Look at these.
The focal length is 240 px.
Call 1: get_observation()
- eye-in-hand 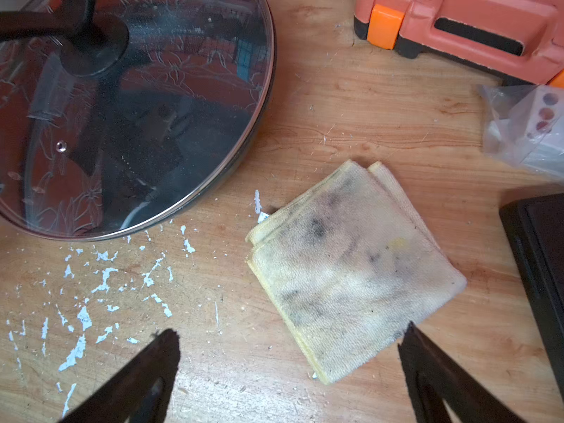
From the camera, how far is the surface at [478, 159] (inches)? About 9.6 in
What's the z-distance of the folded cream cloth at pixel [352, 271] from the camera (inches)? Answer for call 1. About 9.2 in
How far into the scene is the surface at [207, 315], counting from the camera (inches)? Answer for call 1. About 10.0 in
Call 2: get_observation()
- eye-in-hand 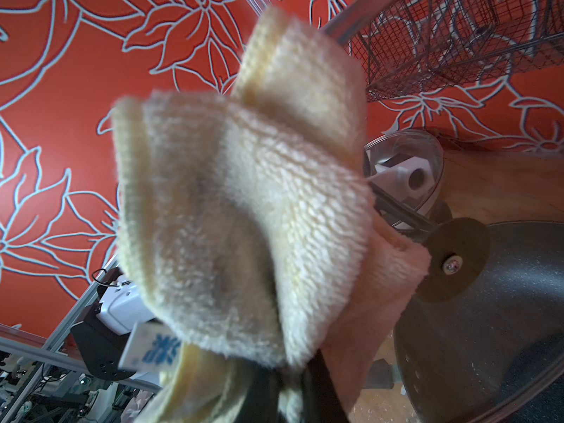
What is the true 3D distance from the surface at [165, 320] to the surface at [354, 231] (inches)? About 2.4 in
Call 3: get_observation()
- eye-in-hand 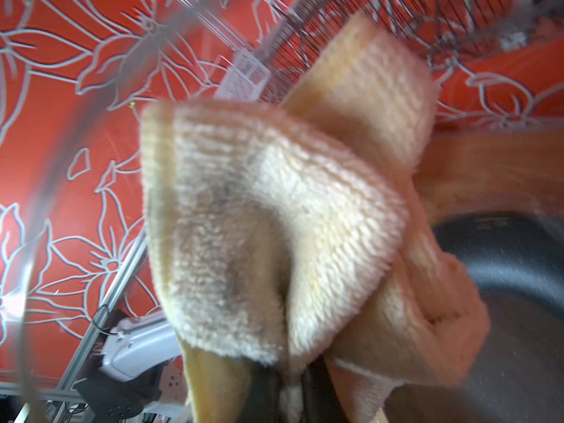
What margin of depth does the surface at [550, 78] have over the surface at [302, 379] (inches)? About 10.3 in
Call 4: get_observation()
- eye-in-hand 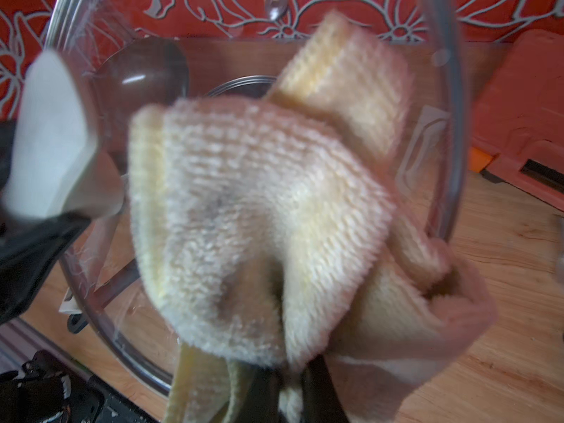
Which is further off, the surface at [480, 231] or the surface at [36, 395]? The surface at [36, 395]
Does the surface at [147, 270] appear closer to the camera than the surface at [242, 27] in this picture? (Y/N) Y
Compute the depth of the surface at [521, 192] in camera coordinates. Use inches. About 12.6 in
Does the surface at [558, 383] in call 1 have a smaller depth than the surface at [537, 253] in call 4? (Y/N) Y
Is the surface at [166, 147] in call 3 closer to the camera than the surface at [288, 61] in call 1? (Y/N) Y
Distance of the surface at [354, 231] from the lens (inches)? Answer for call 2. About 2.4 in
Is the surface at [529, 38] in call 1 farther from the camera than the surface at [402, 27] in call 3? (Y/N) N
